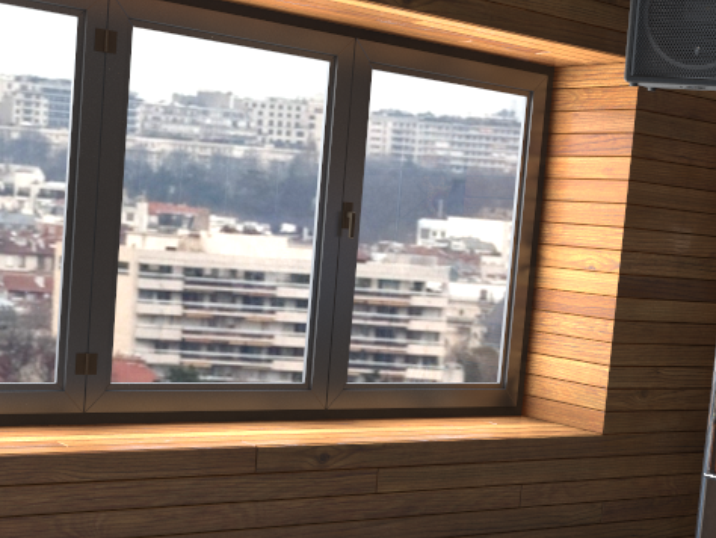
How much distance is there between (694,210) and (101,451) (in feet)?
8.70

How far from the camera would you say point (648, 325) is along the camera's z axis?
525cm

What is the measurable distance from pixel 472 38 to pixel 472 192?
647mm

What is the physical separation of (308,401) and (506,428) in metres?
0.79

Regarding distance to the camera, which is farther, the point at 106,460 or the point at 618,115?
the point at 618,115

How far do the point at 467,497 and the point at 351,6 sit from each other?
1.75 metres

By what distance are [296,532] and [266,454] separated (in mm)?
300

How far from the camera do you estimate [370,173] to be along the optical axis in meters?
4.98

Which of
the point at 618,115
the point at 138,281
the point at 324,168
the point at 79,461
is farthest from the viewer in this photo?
the point at 618,115

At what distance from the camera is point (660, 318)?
17.3ft

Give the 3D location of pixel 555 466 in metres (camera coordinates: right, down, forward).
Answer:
(0.74, 0.74, 5.00)

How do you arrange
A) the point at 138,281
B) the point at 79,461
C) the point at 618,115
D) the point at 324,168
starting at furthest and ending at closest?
the point at 618,115
the point at 324,168
the point at 138,281
the point at 79,461

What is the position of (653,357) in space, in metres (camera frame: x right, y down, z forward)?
(1.17, 0.35, 5.28)

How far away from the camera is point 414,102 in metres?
5.08

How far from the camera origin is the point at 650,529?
5347 mm

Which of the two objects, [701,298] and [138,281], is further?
[701,298]

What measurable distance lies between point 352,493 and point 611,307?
4.45 feet

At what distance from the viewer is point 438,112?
16.9 feet

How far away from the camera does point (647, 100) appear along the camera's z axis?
16.9 ft

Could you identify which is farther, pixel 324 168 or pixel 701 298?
pixel 701 298

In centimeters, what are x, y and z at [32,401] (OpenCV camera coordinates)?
(-103, 42, 424)

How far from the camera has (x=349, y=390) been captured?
16.3ft

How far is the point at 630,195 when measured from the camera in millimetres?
5126
